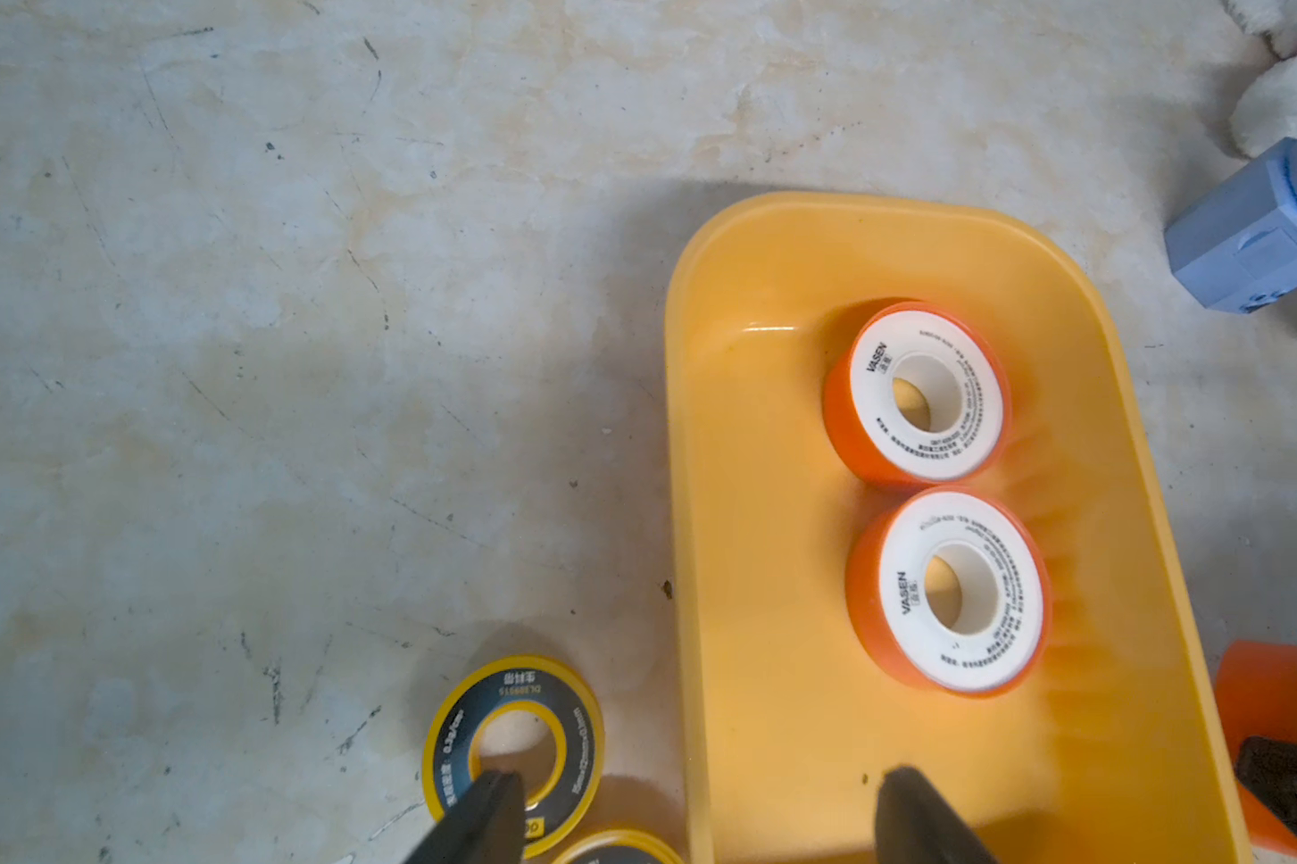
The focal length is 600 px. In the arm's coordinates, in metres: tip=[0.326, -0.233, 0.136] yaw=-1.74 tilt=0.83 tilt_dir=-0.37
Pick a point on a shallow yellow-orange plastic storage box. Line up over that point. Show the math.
Shallow yellow-orange plastic storage box: pixel (1080, 769)
Going straight down, the gripper lands at: (640, 733)
Error right in the picture ≈ 0.155 m
Error up in the picture ≈ -0.012 m
Picture right, in the arm's axes = (cos(yaw), sin(yaw)) = (cos(-1.74), sin(-1.74)) = (-0.168, -0.986)
Picture up, in the arm's axes = (-sin(yaw), cos(yaw)) = (0.986, -0.168)
Move = error right * picture right + error up * picture up = 0.155 * (-0.168, -0.986) + (-0.012) * (0.986, -0.168) = (-0.038, -0.151) m
New position = tip + move = (0.326, -0.233) + (-0.038, -0.151) = (0.288, -0.384) m
Length of the move = sqrt((-0.038)^2 + (-0.151)^2) = 0.156 m
Lined up to begin with (within 0.02 m)? 0.156 >= 0.02, so no
